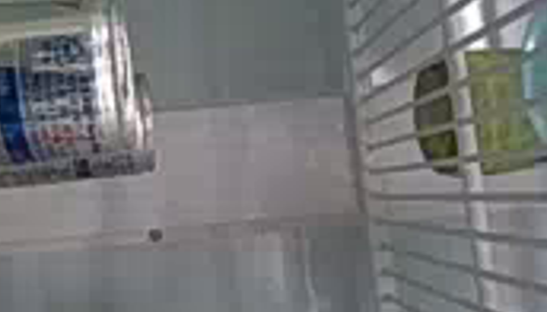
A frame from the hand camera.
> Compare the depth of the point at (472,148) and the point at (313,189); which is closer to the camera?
the point at (472,148)
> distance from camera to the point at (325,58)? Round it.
51cm
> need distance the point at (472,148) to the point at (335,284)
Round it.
20cm
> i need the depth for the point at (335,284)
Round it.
50cm
